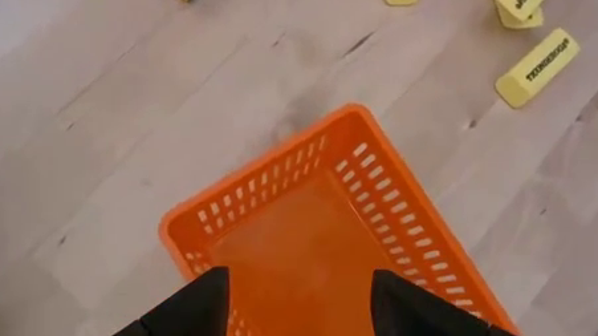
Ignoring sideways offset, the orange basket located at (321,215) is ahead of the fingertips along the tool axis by 14.1 centimetres.
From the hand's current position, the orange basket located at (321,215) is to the right.
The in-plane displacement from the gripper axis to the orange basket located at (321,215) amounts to 2.6 centimetres right and 3.3 centimetres down.
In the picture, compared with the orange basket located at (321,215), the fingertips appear lower.
